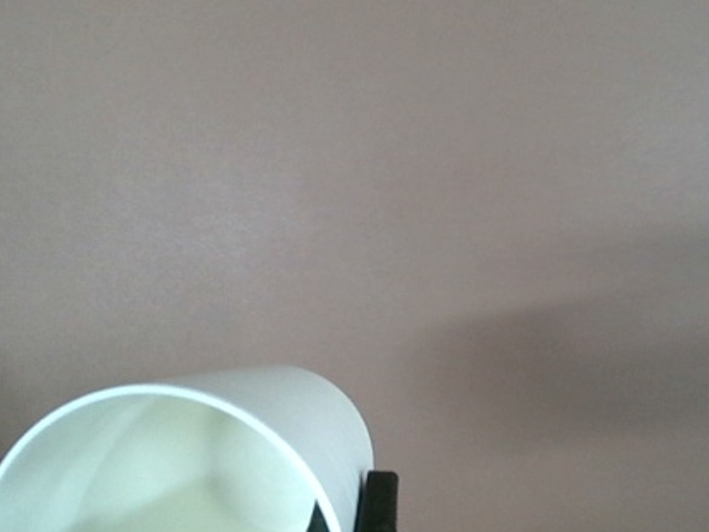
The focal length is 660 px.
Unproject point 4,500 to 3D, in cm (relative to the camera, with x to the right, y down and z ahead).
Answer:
(-7.1, 4.8, 13.8)

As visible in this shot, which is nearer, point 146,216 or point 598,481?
point 598,481

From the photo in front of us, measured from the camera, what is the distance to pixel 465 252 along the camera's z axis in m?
0.374

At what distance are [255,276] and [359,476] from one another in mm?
245

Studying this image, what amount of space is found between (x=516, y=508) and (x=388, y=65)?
0.265 m

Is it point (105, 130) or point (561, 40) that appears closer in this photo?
point (561, 40)

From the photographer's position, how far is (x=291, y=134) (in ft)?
1.264

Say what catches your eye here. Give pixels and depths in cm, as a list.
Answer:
- white cup (164, 498): 18.8 cm

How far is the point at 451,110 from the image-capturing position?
0.371 metres

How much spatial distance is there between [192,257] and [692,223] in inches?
11.28

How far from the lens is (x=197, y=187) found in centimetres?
39.5

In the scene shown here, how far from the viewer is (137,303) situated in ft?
1.325

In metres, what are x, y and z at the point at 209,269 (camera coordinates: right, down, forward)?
(-0.085, 0.002, 0.396)

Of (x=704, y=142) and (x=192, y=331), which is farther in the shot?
(x=192, y=331)

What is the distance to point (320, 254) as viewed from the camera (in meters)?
0.386

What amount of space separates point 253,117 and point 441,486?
0.789ft

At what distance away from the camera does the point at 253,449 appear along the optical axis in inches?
8.13

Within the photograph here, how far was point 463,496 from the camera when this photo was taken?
38.0 cm
